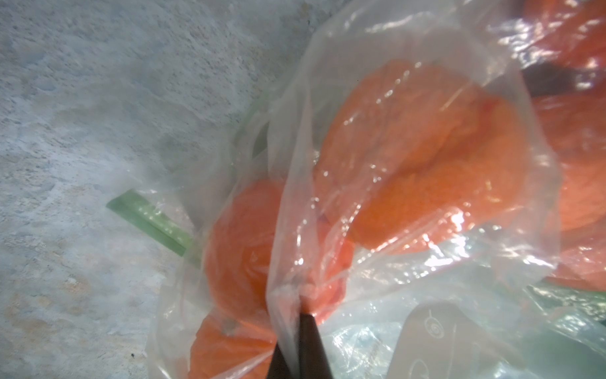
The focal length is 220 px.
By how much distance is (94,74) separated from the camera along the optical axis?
10.6cm

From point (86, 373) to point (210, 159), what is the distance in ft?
0.64

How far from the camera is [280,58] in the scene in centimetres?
11.8

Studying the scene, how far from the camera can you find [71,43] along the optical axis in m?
0.10

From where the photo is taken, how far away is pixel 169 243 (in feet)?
0.46

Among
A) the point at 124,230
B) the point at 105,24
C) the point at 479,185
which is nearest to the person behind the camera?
the point at 479,185

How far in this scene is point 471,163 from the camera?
6.5cm

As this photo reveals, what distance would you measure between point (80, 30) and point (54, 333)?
185mm

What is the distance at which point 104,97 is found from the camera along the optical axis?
0.360ft

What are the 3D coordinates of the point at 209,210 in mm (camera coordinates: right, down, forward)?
(-59, 13, 138)

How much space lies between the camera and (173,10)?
4.10 inches

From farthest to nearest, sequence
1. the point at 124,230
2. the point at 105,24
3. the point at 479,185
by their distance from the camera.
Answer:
the point at 124,230 → the point at 105,24 → the point at 479,185

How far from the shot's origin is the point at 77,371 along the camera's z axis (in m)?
0.16

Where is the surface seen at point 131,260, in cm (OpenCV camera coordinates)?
(-11.2, 4.4, 14.1)

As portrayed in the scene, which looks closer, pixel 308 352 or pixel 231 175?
pixel 308 352

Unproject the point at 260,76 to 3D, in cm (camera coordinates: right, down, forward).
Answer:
(-2.3, -5.6, 11.9)

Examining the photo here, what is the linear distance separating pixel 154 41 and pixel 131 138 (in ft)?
0.15

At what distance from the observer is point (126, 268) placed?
142mm

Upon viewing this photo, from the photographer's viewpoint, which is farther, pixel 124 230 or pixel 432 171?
pixel 124 230

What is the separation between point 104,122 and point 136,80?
2.7 centimetres

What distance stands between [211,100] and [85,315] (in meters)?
0.17

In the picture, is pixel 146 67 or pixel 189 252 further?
pixel 189 252

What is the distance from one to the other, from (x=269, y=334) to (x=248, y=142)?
9.2 cm
